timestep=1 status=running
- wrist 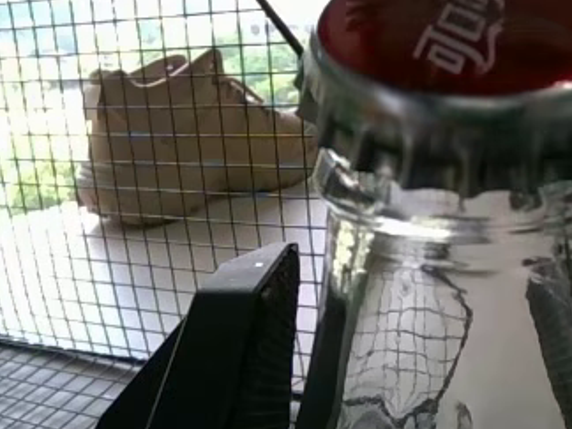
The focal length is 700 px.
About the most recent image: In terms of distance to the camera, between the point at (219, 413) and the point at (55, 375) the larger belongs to the point at (55, 375).
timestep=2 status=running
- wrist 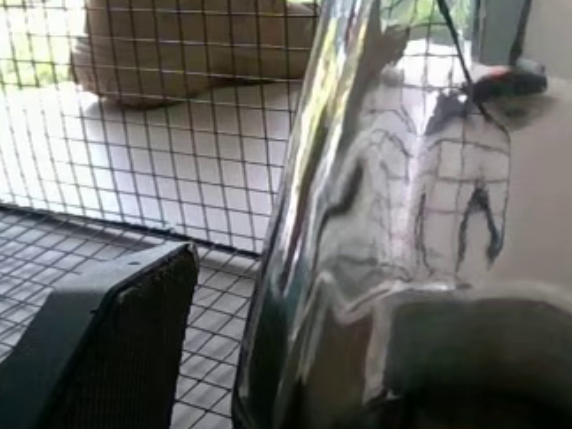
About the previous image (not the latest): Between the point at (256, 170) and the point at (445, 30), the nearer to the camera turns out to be the point at (445, 30).
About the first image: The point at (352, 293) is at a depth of 6.9 cm.
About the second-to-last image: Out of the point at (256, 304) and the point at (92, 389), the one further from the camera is the point at (92, 389).
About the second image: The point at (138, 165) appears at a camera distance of 44.6 cm.
